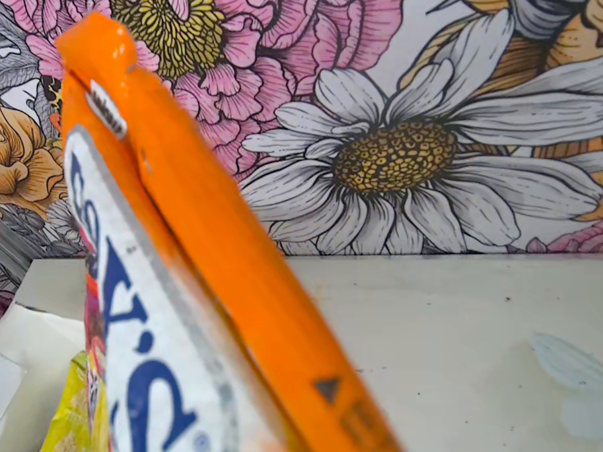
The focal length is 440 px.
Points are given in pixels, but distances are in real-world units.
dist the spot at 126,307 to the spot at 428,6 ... 0.326 m
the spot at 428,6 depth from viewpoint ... 0.340 m
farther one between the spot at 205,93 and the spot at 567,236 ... the spot at 567,236
